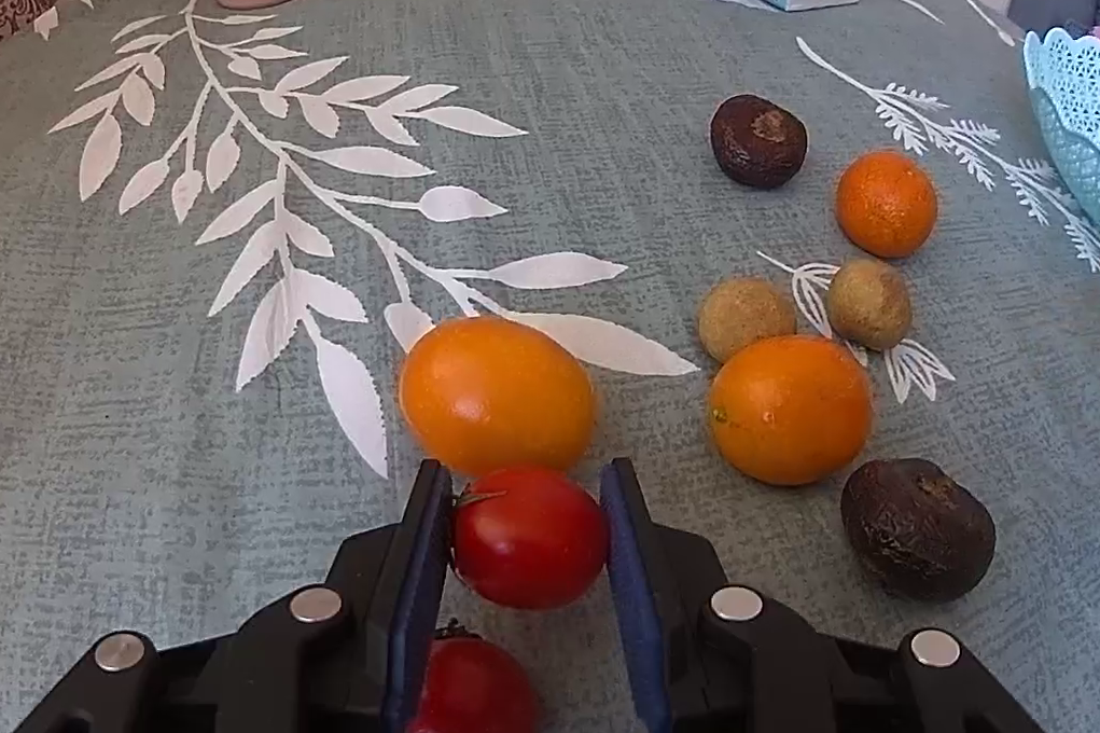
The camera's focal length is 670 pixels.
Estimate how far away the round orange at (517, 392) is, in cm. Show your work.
True size ≈ 4.1 cm
Endpoints: (400, 400), (591, 388)
Size in the image = √((591 - 400)² + (400 - 388)²) = 191 px
Distance = focal length · true size / size in the image = 670 · 4.1 / 191 = 14.4 cm
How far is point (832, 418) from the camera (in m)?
0.141
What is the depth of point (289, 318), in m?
0.184
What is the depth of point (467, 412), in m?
0.135
